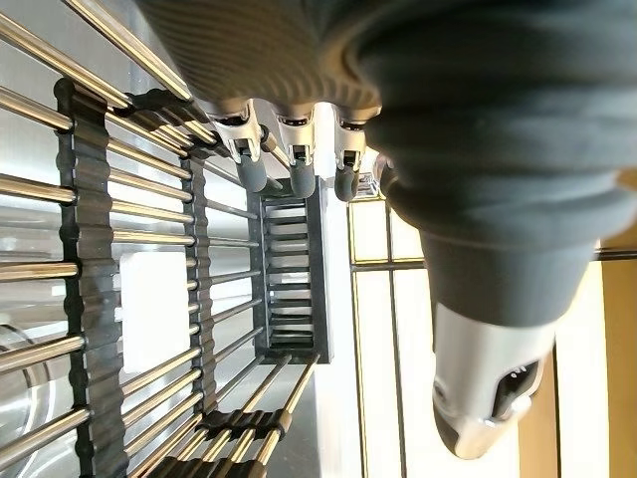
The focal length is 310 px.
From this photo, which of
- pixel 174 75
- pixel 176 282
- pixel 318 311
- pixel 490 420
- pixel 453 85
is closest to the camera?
pixel 453 85

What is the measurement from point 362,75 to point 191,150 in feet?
0.628

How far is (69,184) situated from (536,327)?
18.6 cm

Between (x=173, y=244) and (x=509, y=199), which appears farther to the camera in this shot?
(x=173, y=244)

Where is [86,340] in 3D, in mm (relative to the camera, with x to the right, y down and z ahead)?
(-112, 39, 147)

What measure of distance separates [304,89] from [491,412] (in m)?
0.097

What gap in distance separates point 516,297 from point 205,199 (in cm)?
24.5

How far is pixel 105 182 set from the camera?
0.160 metres

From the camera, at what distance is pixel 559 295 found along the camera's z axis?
6.0cm

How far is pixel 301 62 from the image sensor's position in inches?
2.84

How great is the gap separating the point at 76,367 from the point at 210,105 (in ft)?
0.449

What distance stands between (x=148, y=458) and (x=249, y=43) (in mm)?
224

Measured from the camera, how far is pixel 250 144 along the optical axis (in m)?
0.141

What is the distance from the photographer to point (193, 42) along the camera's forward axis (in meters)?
0.073

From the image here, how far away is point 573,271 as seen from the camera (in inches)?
2.29

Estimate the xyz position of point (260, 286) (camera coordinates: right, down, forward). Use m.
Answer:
(-0.079, 0.035, 0.376)

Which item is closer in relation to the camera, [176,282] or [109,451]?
[109,451]

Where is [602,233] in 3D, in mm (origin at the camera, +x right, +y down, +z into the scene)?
(49, -4, 55)

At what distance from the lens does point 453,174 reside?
0.180 feet

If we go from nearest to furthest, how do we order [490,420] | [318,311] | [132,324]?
[490,420], [132,324], [318,311]

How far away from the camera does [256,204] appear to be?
37.1 centimetres

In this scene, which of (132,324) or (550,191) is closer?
(550,191)

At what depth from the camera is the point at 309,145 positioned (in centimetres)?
15.3
